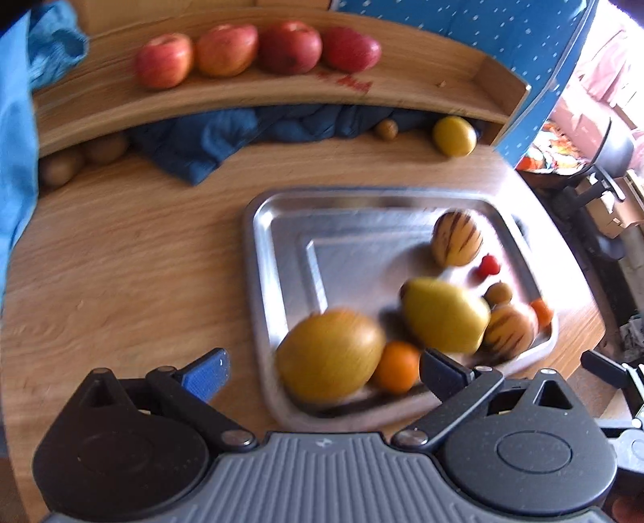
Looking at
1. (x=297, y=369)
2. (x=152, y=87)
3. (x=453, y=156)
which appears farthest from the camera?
(x=453, y=156)

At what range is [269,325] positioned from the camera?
22.5 cm

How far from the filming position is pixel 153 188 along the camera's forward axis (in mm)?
263

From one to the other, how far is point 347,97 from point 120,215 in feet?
0.88

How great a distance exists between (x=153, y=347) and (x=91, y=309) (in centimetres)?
7.4

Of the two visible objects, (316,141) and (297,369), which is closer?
(297,369)

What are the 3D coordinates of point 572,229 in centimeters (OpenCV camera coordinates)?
(151.3, -30.7, 133.7)

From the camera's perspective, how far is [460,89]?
0.35 meters

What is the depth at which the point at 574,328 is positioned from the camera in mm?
315

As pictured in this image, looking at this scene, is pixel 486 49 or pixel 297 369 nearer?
pixel 297 369

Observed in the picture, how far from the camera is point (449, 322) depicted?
0.21 m

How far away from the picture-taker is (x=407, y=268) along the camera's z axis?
289 millimetres

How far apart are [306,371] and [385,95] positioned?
0.31 m

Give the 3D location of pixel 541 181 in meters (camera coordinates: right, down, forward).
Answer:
(1.302, -0.588, 1.369)

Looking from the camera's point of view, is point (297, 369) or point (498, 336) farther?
point (498, 336)

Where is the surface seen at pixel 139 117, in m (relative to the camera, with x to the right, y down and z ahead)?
(-0.180, -0.157, 0.218)

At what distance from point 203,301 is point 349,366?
0.429 ft

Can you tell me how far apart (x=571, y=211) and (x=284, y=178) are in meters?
1.76

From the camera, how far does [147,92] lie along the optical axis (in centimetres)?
22.5

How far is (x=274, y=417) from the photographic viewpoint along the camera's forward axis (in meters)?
0.21

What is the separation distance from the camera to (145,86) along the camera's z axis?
0.693 feet

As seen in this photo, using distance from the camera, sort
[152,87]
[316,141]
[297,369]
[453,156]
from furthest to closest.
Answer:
[453,156] > [316,141] > [152,87] > [297,369]

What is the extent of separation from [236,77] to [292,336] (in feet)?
0.89
